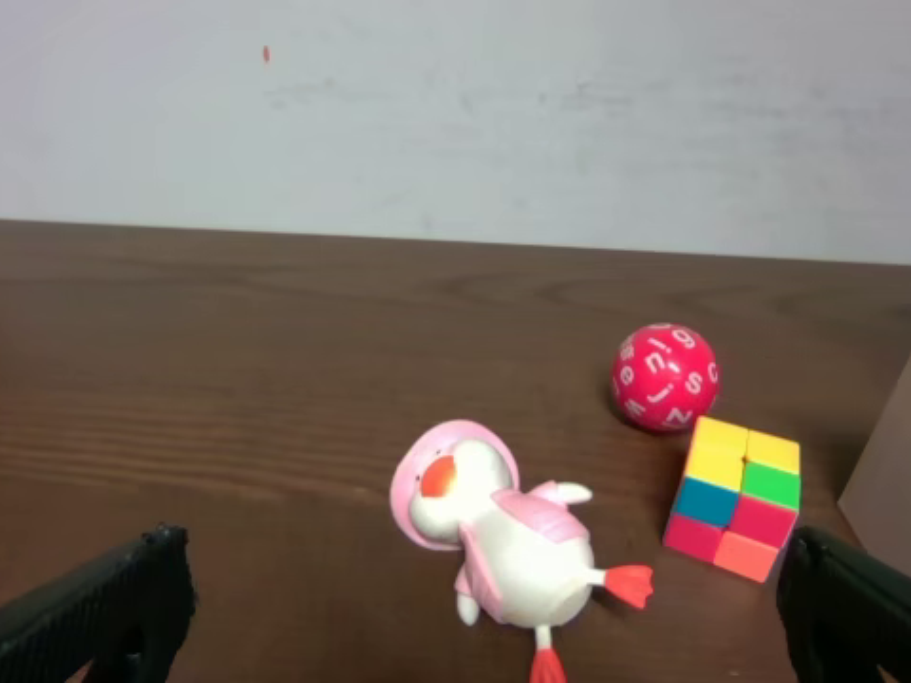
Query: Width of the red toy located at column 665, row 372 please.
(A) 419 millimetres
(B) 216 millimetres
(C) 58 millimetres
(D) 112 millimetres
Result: (C)
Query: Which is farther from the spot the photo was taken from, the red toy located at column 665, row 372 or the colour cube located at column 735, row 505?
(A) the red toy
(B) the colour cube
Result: (A)
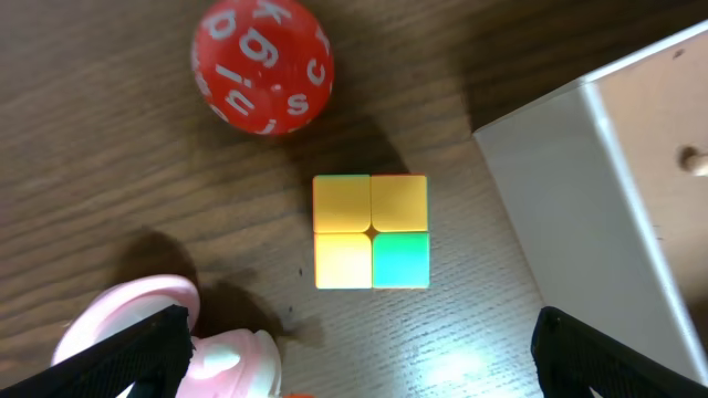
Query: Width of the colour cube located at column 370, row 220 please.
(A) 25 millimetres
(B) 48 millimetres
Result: (B)
